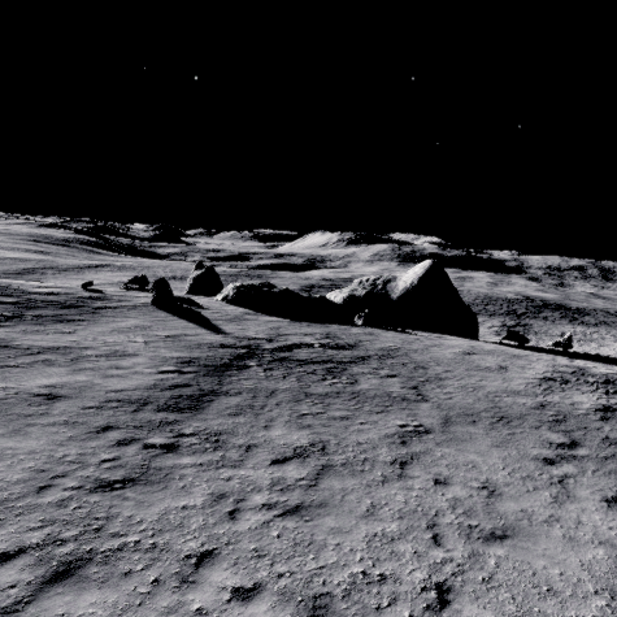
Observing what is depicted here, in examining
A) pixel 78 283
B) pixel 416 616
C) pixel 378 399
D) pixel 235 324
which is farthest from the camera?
pixel 78 283

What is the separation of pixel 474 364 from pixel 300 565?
668 inches

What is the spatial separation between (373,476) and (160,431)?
598 cm

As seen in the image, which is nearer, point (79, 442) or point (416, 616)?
point (416, 616)

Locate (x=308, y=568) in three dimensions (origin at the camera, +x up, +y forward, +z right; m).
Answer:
(-4.59, 7.17, -0.01)

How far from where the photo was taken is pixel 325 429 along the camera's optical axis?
12.7 m

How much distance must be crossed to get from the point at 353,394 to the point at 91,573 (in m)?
10.7

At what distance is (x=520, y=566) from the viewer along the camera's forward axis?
7703 millimetres

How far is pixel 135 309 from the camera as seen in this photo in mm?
25178

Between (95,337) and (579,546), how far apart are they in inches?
759

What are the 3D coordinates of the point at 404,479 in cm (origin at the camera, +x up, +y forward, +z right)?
(-432, 1031, 239)

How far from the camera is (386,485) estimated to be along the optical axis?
1000 cm

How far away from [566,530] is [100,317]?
22.2m

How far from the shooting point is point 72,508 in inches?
319

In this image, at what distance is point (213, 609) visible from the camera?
20.2ft

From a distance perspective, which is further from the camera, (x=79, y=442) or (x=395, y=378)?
(x=395, y=378)

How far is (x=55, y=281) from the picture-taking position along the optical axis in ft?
214

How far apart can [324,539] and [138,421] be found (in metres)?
6.81

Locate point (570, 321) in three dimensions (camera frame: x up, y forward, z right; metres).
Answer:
(-2.50, 71.86, 44.70)

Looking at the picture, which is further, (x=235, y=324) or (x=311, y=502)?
(x=235, y=324)

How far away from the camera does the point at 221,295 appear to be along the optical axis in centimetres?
3384

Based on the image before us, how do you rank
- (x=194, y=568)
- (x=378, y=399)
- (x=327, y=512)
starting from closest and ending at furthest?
(x=194, y=568) < (x=327, y=512) < (x=378, y=399)

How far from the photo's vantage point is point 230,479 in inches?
378
